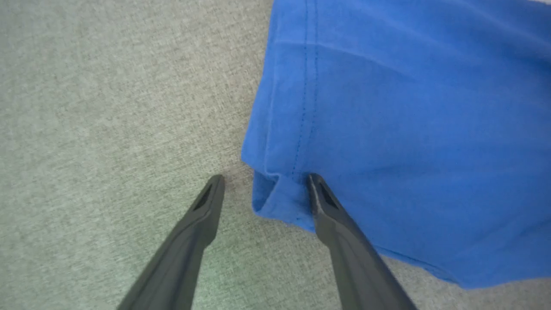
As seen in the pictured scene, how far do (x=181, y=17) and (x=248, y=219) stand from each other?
0.116m

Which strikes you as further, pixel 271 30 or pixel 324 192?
pixel 271 30

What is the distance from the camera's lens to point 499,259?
102 mm

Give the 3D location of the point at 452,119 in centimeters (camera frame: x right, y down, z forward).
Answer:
(9.3, -1.6, 10.8)

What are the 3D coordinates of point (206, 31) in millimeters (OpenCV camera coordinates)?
(-37, -65, 117)

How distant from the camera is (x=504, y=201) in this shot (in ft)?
0.342

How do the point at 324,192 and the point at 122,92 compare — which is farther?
the point at 122,92

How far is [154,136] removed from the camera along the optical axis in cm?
10.7

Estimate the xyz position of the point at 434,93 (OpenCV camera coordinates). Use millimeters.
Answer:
(84, -29, 110)

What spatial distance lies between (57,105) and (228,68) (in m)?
0.096

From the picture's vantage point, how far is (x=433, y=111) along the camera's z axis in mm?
109

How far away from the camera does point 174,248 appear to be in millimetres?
66

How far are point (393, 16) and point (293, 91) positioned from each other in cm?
7.2

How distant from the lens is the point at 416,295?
10.3 cm

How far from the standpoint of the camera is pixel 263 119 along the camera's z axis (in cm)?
10.2

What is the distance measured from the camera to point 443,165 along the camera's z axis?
10.6 centimetres

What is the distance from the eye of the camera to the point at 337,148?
0.340 feet

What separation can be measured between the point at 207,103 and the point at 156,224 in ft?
0.212

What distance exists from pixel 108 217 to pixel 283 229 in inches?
3.37

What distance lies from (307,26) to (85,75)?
0.123 meters
